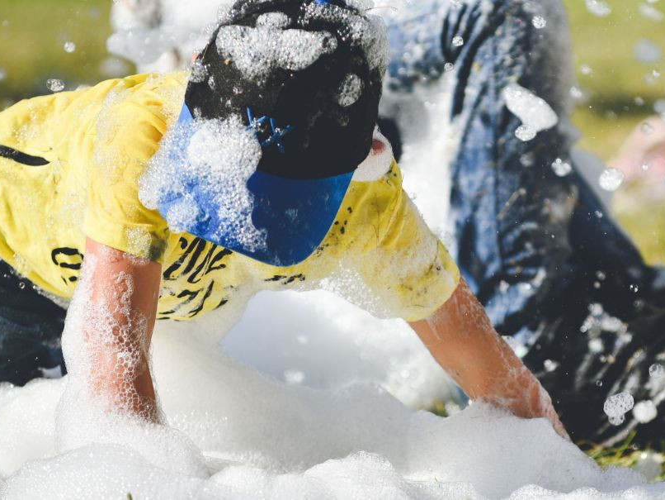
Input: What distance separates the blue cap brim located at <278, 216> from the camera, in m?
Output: 1.71
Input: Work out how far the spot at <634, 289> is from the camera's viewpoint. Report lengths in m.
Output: 2.43
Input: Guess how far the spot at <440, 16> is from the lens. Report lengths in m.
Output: 2.40
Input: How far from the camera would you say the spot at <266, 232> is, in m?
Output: 1.71
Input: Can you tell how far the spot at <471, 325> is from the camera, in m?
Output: 2.01
